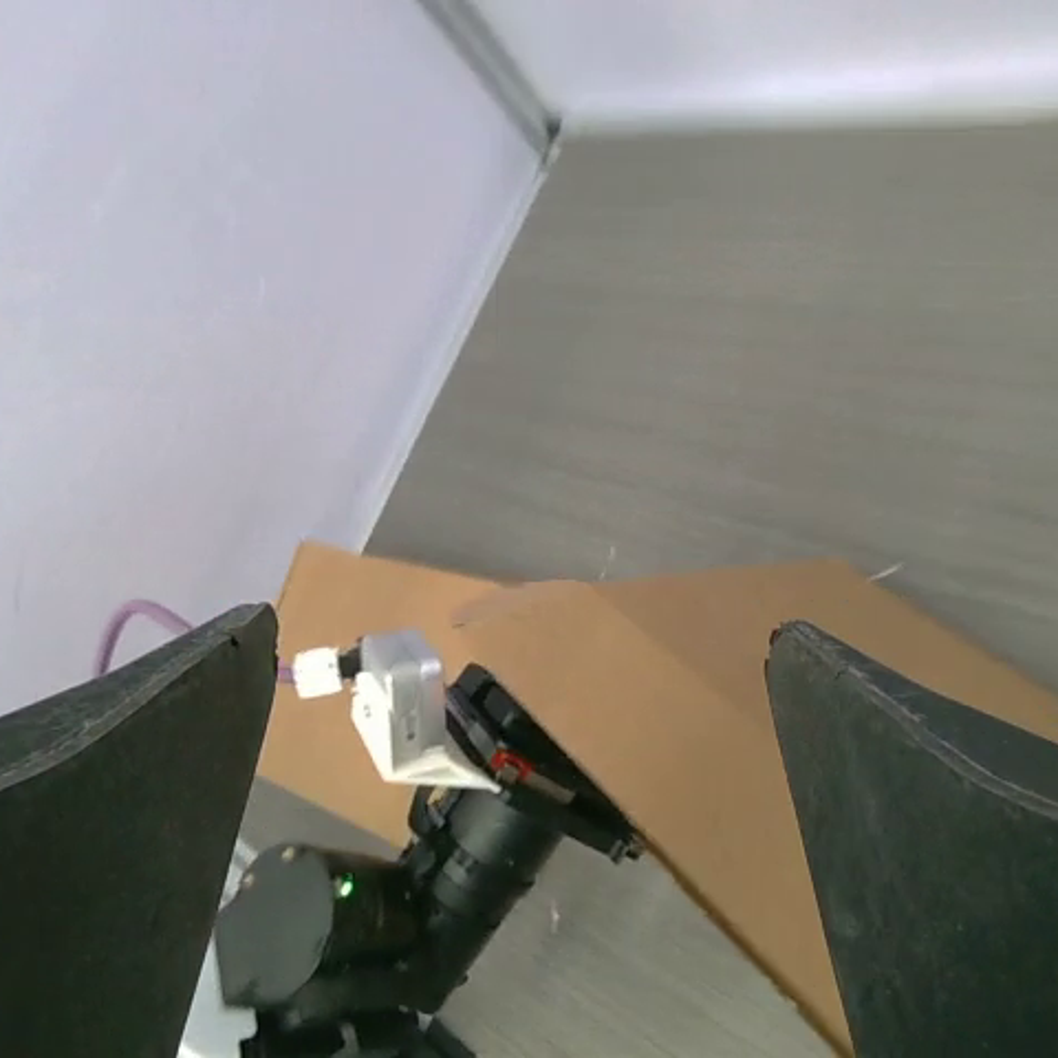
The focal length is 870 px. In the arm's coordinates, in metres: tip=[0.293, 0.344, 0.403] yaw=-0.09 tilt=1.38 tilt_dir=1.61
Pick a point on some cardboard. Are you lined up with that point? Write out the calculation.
Cardboard: pixel (635, 671)
Where the gripper would land if lowered straight down: (961, 849)
Gap right in the image ≈ -0.054 m
Gap up in the image ≈ 0.040 m
Image right, in the arm's axes = (cos(yaw), sin(yaw)) = (cos(-0.09), sin(-0.09)) = (0.996, -0.090)
Image up, in the arm's axes = (-sin(yaw), cos(yaw)) = (0.090, 0.996)
Move = gap right * image right + gap up * image up = -0.054 * (0.996, -0.090) + 0.040 * (0.090, 0.996) = (-0.050, 0.045) m
New position = tip + move = (0.293, 0.344) + (-0.050, 0.045) = (0.243, 0.389) m
Length of the move = sqrt((-0.050)^2 + 0.045^2) = 0.067 m
Lined up (within 0.02 m)? 0.067 >= 0.02, so no
